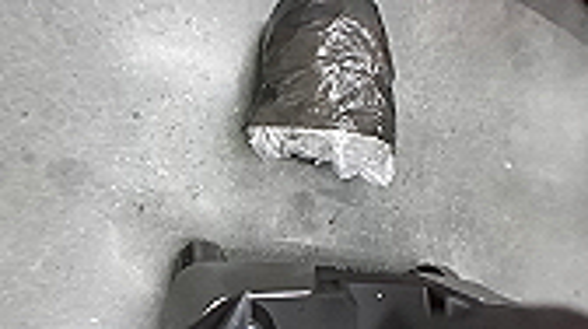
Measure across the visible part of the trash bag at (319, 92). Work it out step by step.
Actual size ~ 24.5 cm
Edge pixels: (257, 92), (390, 92)
Size in the image = 390 - 257 = 133 px
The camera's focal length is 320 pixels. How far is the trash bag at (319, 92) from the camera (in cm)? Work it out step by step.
Depth = focal length * actual size / size in the image = 320 * 24.5 / 133 = 58.9 cm
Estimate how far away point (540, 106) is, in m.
1.176
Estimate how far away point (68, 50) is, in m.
0.580
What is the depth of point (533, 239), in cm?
110.8
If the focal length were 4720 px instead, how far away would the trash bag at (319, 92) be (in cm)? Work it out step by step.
Depth = focal length * actual size / size in the image = 4720 * 24.5 / 133 = 869.5 cm
